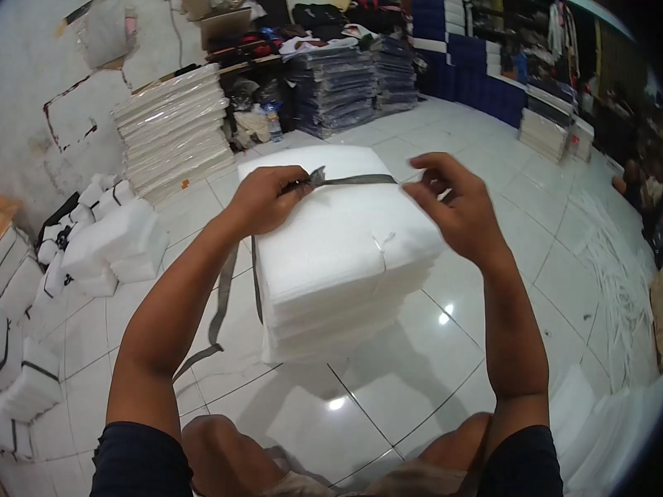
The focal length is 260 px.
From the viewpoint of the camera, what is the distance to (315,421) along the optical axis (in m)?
0.577

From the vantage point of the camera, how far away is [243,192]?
295mm

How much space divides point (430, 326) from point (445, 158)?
2.178 ft

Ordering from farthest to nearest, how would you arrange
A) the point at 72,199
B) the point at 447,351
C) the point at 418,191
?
1. the point at 72,199
2. the point at 447,351
3. the point at 418,191

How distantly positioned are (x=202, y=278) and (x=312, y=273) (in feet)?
0.428

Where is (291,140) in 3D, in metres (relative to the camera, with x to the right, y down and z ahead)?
(-0.272, -0.778, 1.698)

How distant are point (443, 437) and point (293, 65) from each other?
221.5 cm

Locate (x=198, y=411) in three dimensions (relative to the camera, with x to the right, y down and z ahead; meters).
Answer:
(-0.406, 0.522, 0.602)

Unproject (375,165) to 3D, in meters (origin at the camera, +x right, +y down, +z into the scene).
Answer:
(0.079, -0.145, 0.425)

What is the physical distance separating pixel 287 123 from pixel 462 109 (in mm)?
1790

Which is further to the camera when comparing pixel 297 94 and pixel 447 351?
pixel 297 94

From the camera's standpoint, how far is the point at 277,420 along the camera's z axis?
0.581m

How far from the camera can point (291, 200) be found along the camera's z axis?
317mm

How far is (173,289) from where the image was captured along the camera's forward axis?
0.825 feet

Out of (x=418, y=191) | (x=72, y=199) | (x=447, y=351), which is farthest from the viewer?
(x=72, y=199)

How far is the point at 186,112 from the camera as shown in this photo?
113.9 centimetres

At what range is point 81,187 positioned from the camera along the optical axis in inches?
54.37

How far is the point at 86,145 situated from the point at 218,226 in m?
2.382

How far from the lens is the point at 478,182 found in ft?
0.725

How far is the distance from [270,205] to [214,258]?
0.307 ft

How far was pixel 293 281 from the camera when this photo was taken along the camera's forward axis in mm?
279

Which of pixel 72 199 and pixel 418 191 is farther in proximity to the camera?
pixel 72 199
